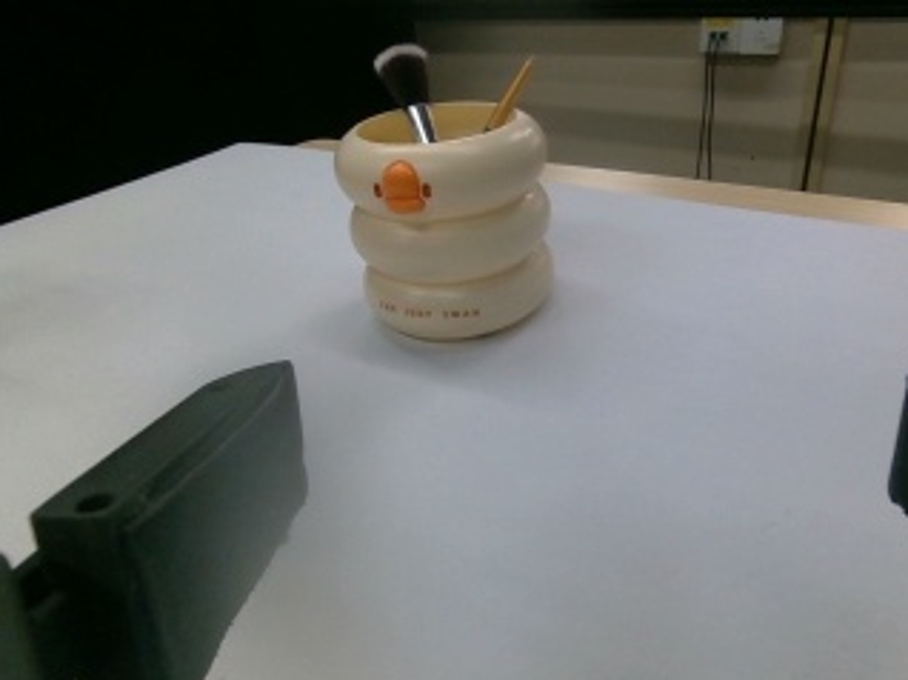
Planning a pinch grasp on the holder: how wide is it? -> 9.5 cm
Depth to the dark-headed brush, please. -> 31.5 cm
